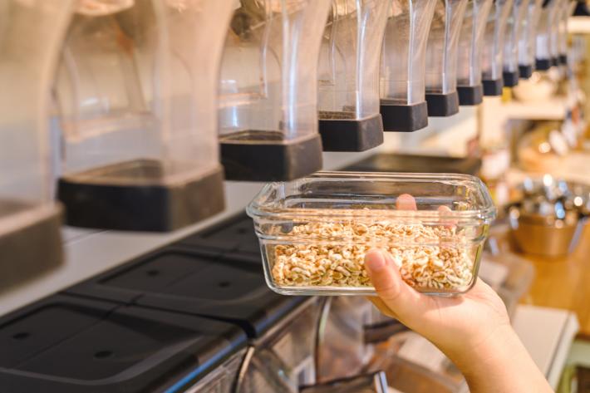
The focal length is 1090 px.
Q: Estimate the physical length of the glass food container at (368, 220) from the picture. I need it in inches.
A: I make the glass food container at (368, 220) about 7.5 inches.
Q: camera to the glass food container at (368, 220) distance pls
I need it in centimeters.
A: It's about 88.5 centimeters away.
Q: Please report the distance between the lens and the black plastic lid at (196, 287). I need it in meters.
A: Close to 1.127 meters.
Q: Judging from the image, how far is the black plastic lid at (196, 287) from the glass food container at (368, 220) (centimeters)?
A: I get 30.1 centimeters.
